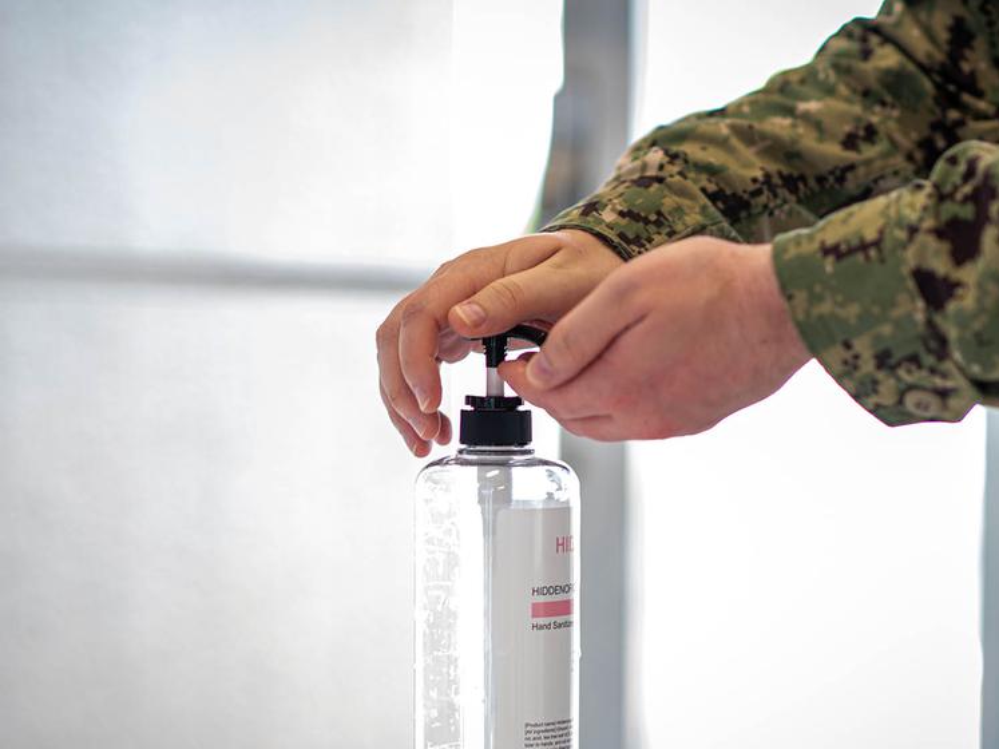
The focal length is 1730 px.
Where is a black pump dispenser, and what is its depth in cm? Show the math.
Location: (496, 405)
Edge pixels: (488, 444), (514, 327)
Span in the image = sqrt((514 - 488)^2 + (444 - 327)^2) = 120 px
True span ≈ 5.8 cm
Depth = focal length * true span / span in the image = 1730 * 5.8 / 120 = 83.6 cm
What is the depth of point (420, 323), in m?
0.817
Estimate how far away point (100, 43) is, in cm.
105.7
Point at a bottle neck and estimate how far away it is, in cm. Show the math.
Location: (495, 451)
Edge pixels: (456, 451), (531, 450)
Span in the image = sqrt((531 - 456)^2 + (451 - 450)^2) = 75 px
True span ≈ 3.6 cm
Depth = focal length * true span / span in the image = 1730 * 3.6 / 75 = 83.0 cm
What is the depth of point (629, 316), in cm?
72.2
